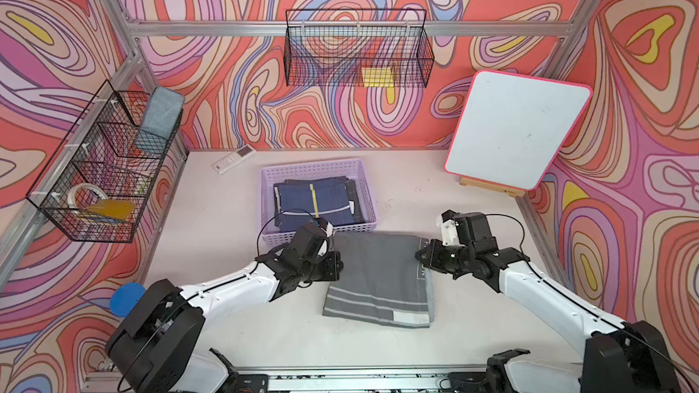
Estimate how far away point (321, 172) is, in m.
1.109
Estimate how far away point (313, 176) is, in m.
1.110
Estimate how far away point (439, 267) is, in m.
0.773
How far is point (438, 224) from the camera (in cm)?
83.1
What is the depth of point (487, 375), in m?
0.687
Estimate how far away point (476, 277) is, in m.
0.651
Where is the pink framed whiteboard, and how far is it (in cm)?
(511, 148), 98.5 cm
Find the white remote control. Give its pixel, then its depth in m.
(241, 155), 1.191 m
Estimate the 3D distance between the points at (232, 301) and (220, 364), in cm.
20.0
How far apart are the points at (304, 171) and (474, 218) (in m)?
0.566
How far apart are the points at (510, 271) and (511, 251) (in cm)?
6.5
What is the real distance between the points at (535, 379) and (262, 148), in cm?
100.3
